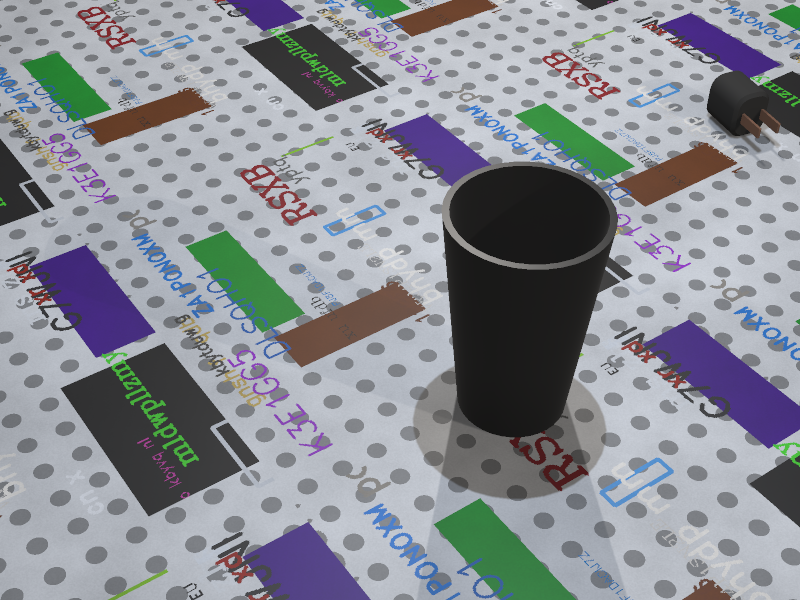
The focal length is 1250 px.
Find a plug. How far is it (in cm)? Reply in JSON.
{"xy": [740, 105], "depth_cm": 69.6}
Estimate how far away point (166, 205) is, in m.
0.660
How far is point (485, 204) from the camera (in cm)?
51.8
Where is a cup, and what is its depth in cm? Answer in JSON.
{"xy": [520, 304], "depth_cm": 47.8}
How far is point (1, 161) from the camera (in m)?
0.688
